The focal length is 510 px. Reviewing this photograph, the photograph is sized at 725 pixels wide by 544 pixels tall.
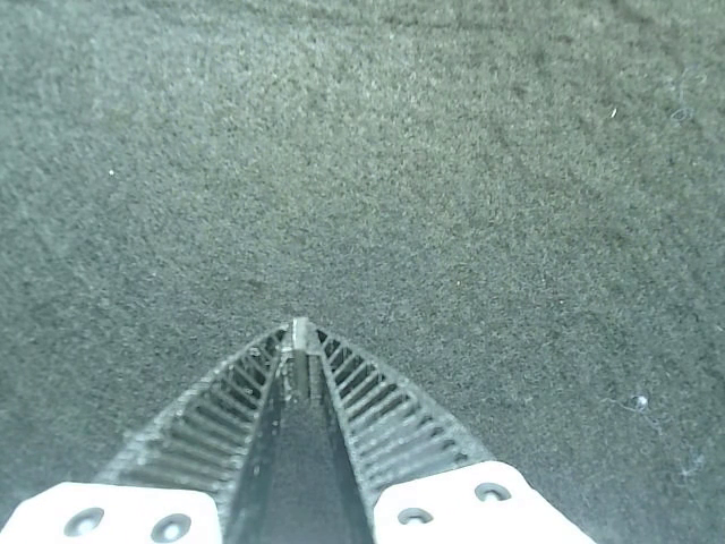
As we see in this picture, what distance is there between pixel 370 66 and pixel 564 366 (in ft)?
0.427

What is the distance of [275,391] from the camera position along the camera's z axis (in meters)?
0.113

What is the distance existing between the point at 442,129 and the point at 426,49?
33 millimetres

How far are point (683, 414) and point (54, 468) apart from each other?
0.683 feet

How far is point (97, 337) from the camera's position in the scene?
0.167m

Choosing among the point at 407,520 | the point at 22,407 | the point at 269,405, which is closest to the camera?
the point at 407,520

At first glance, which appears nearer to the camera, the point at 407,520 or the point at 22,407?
the point at 407,520

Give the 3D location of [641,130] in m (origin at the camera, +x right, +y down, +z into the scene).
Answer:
(0.112, -0.051, 0.199)

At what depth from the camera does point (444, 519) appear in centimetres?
7.4

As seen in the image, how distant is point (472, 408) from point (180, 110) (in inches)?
5.73

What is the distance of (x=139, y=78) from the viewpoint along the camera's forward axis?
0.185 m

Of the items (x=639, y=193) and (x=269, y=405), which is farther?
(x=639, y=193)

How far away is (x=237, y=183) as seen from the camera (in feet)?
0.596

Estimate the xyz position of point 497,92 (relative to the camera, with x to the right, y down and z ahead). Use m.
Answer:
(0.057, -0.065, 0.198)

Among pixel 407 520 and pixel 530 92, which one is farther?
pixel 530 92

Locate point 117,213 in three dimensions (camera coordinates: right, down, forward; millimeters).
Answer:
(-79, -17, 175)

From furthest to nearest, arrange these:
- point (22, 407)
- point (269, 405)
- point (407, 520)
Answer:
point (22, 407)
point (269, 405)
point (407, 520)

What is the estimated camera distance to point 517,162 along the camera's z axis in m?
0.193

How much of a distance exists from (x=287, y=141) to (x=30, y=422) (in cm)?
12.4

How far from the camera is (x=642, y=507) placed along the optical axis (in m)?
0.172

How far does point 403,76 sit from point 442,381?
0.113m

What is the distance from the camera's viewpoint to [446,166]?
0.191m

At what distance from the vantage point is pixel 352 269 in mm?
180
